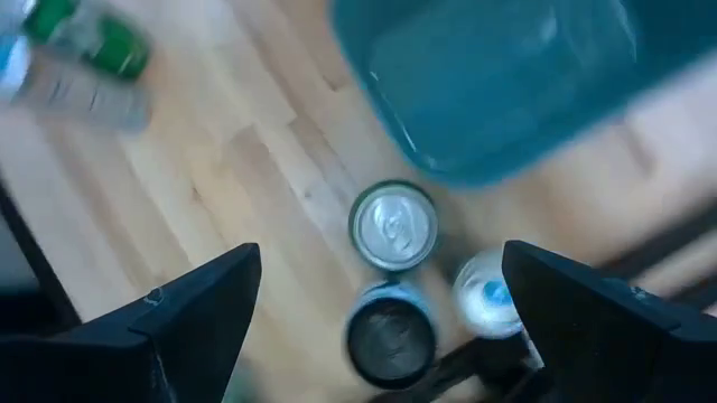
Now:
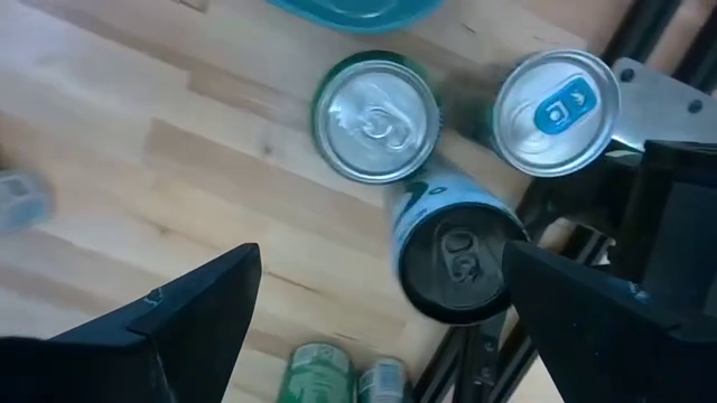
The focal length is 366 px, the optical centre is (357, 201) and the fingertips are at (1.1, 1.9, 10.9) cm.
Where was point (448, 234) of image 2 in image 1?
[395, 316]
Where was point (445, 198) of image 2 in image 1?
[406, 295]
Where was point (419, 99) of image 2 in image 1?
[427, 231]
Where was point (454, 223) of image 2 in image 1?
[403, 312]
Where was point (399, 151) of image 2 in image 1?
[396, 252]
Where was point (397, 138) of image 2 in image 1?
[400, 244]
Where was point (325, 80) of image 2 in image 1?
[381, 183]
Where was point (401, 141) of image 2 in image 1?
[401, 248]
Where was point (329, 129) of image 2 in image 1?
[365, 212]
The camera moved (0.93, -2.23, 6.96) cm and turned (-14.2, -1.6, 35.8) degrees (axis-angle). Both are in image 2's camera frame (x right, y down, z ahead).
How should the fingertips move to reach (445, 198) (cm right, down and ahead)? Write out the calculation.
Match in image 1: (406, 295)
Lens distortion: small
Without the rotation = (406, 295) rotated by (14.2, 1.6, -35.8) degrees = (433, 160)
Shift in y = 160 - 198 = -38 px
Pixels from centre = 160 - 201 = -41 px
Depth = (focal length · move down - pixels from centre · move ahead) / shift = (366 · (-2.23) - (-41) · 6.96) / (-38) = (-816.18 - (-285.36)) / (-38) = -530.82 / (-38) = 14.0 cm
Right of the camera = (x - centre x) · depth / focal length = (445 - 357) · 14.0 / 366 = 3.4 cm
Down from the camera = (y - centre y) · depth / focal length = (198 - 201) · 14.0 / 366 = -0.1 cm
Offset = (right, down, depth) - fingertips = (3.4, -0.1, 14.0) - (1.1, 1.9, 10.9) = (2.3, -2.0, 3.1) cm
If I closed now, would that point be between the fingertips? no
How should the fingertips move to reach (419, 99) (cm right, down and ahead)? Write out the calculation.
Match in image 1: (427, 231)
Lens distortion: small
Without the rotation = (427, 231) rotated by (14.2, 1.6, -35.8) degrees = (415, 94)
Shift in y = 94 - 99 = -5 px, too small to triangulate
Estimated depth ≈ 16.1 cm
Right of the camera = (x - centre x) · depth / focal length = (419 - 357) · 16.1 / 366 = 2.7 cm
Down from the camera = (y - centre y) · depth / focal length = (99 - 201) · 16.1 / 366 = -4.5 cm
Offset = (right, down, depth) - fingertips = (2.7, -4.5, 16.1) - (1.1, 1.9, 10.9) = (1.6, -6.4, 5.2) cm
If I closed now, would that point be between the fingertips? no
